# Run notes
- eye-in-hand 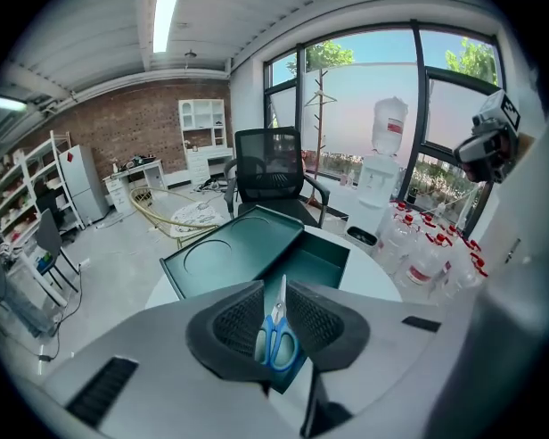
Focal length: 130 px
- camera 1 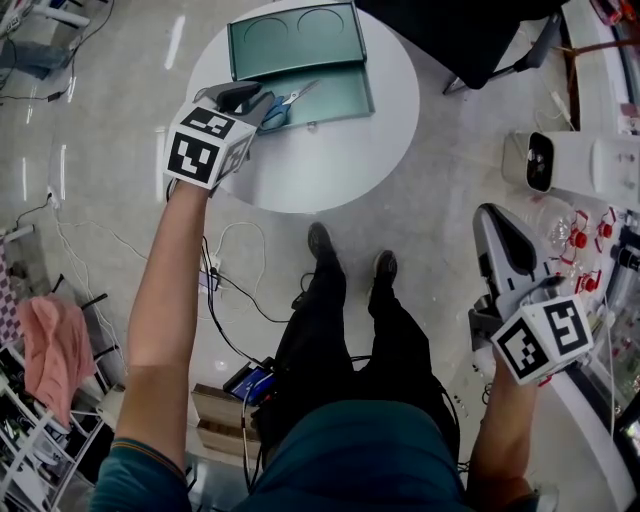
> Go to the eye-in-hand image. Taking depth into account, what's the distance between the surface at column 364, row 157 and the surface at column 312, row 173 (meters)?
approximately 1.39 m
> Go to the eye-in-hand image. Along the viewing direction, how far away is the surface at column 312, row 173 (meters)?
approximately 2.45 m
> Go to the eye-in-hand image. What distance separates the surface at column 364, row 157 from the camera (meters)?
approximately 1.10 m
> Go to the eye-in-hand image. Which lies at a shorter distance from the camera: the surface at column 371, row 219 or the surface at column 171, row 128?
the surface at column 371, row 219
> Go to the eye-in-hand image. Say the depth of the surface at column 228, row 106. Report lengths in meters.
approximately 3.21 m
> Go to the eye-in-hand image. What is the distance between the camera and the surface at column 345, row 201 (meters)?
approximately 1.77 m
